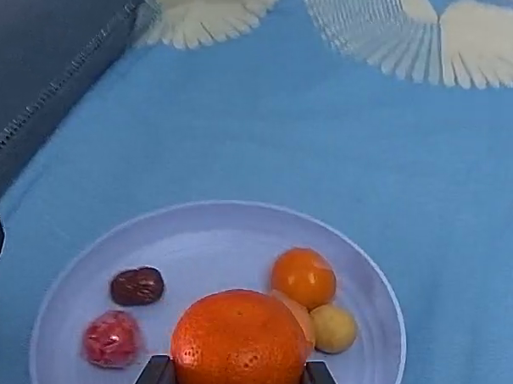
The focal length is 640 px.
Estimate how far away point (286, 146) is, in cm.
48.5
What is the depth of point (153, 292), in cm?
36.3
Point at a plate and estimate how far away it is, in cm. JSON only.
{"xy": [212, 226], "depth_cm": 40.1}
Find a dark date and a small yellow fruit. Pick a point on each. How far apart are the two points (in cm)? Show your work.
Dark date: at (137, 286), depth ~ 36.3 cm
Small yellow fruit: at (335, 328), depth ~ 33.2 cm
Gap in the image plane ~ 11.1 cm
Depth gap = 36.3 - 33.2 = 3.1 cm
Straight-line distance = sqrt(gap in the image plane**2 + depth gap**2) = sqrt(11.1**2 + 3.1**2) = 11.5 cm
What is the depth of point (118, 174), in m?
0.465
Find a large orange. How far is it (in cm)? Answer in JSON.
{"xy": [242, 358], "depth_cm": 12.6}
